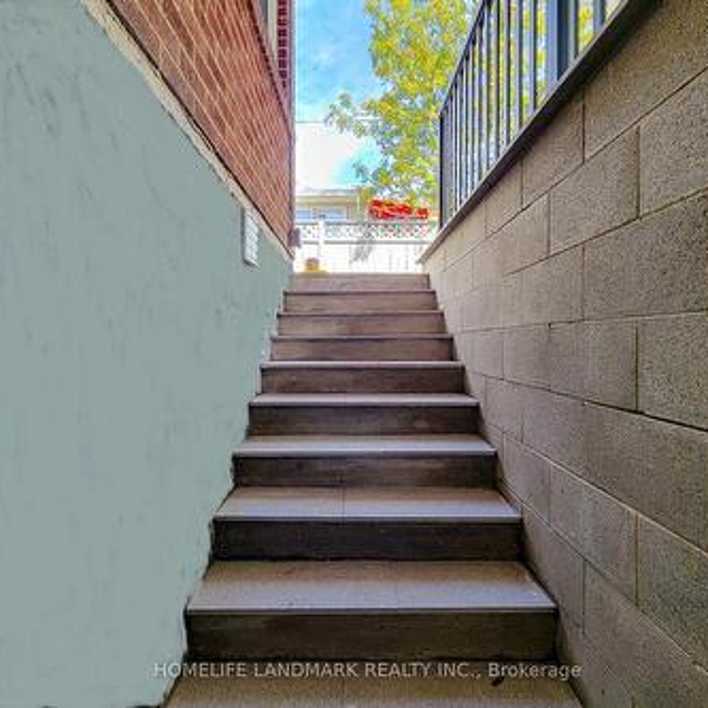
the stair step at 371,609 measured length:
105 centimetres
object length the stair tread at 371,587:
105 centimetres
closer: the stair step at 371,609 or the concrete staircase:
the stair step
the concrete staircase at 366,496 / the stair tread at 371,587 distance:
42 centimetres
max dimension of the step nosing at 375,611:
105 centimetres
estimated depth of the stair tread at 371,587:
194 centimetres
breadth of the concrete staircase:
94 centimetres
